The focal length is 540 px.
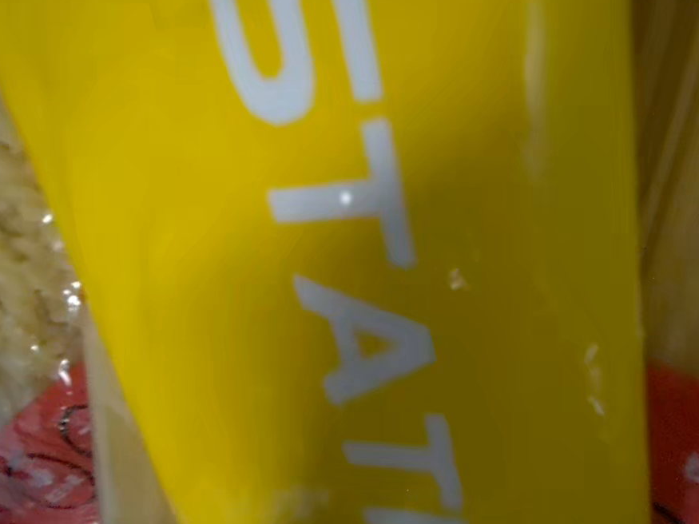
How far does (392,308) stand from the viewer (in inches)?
2.72

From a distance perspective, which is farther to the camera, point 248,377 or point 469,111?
point 248,377

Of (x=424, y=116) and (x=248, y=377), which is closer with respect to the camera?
(x=424, y=116)

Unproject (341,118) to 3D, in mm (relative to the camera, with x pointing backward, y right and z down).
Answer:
(-65, 0, -15)

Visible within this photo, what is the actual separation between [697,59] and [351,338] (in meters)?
0.05

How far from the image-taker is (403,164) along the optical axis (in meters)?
0.06

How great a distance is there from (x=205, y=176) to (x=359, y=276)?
2.3 centimetres

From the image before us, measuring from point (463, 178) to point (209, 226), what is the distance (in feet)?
0.12

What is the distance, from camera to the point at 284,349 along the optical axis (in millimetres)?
79

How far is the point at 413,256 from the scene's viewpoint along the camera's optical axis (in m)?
0.07

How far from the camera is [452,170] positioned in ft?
0.20

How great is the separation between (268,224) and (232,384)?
0.084 feet

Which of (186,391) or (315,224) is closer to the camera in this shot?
(315,224)

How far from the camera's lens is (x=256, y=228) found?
0.246 ft

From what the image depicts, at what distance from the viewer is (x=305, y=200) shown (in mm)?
70

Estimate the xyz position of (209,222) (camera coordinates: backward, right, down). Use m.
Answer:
(-0.078, -0.017, -0.004)

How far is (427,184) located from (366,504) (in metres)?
0.05

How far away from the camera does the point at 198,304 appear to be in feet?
0.28

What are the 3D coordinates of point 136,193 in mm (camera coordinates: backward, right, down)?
(-84, -27, -8)

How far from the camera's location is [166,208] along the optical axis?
8.2cm

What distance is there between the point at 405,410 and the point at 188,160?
1.59 inches
